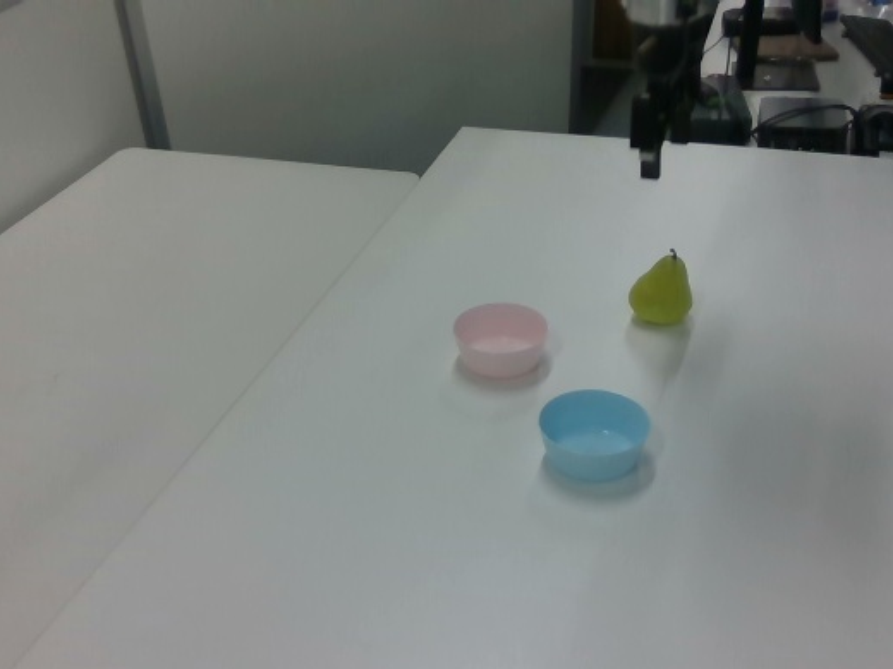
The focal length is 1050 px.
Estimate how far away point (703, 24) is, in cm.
109.9
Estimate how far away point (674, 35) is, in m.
1.088
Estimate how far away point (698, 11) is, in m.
1.072
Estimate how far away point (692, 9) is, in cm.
106.3
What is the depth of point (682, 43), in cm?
109.4
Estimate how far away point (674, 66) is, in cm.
110.7
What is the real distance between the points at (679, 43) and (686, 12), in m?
0.036
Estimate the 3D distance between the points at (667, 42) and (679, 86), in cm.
7.6
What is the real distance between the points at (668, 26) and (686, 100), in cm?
11.6
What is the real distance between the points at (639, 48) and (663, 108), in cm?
7.0
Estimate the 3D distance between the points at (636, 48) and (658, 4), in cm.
6.4
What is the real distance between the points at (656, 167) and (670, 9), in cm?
17.2
